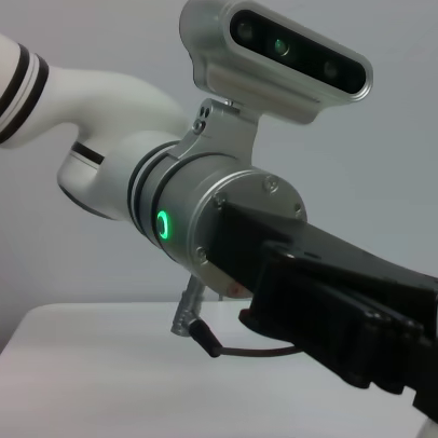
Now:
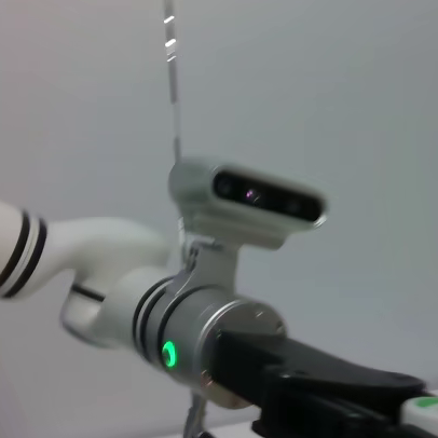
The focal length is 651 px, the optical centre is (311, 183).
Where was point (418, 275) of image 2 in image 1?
out of view
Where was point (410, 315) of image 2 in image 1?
out of view
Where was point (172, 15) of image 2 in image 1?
out of view
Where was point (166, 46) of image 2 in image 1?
out of view
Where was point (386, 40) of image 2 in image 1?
out of view
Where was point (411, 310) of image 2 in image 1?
out of view
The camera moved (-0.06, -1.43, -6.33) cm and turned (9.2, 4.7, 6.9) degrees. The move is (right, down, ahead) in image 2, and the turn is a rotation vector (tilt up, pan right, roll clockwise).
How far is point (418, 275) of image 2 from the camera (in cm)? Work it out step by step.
Same point in image 1: out of view, so can't triangulate
Estimated depth ≈ 82.2 cm
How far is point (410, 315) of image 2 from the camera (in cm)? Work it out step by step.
Same point in image 1: out of view, so can't triangulate
Estimated depth ≈ 82.3 cm
